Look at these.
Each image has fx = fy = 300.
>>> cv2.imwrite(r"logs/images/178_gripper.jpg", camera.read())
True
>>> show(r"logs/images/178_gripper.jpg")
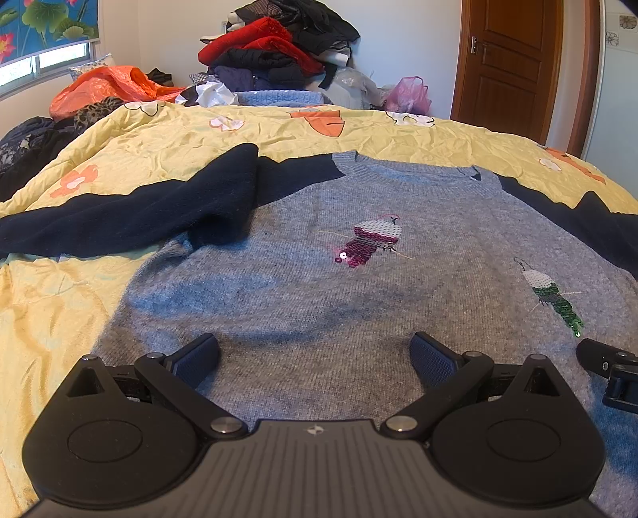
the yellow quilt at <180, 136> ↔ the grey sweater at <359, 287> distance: 0.39 m
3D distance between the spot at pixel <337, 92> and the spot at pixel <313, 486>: 1.80 m
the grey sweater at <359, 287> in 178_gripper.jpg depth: 0.17 m
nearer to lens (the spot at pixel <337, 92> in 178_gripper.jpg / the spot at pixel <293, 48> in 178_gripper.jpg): the spot at pixel <293, 48> in 178_gripper.jpg
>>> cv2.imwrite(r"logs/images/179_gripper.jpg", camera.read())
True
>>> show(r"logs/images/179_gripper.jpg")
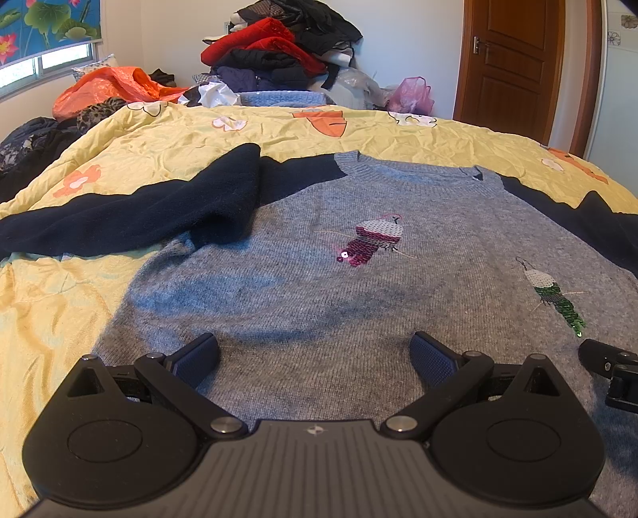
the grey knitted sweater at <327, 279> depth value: 0.18 m
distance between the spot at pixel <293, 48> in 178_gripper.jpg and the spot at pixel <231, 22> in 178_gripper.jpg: 0.59 m
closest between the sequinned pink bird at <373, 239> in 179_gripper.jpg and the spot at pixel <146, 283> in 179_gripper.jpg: the spot at pixel <146, 283> in 179_gripper.jpg
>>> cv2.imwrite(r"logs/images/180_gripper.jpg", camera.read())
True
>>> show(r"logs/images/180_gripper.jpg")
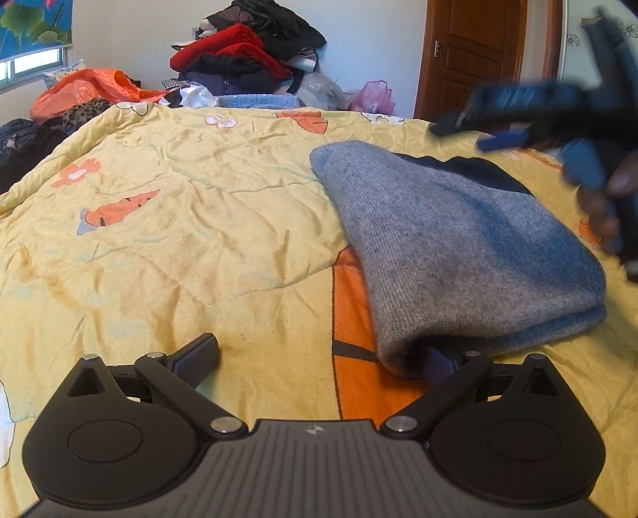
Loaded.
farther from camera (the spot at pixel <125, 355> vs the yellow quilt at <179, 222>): the yellow quilt at <179, 222>
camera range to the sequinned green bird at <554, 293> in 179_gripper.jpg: 0.17 m
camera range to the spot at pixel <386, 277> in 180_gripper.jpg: 0.14 m
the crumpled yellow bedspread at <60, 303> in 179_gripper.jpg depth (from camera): 0.16 m
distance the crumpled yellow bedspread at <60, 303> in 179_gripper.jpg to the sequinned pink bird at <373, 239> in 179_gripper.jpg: 0.24 m
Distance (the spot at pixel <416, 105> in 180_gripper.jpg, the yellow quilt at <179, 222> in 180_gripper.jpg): 2.36 m
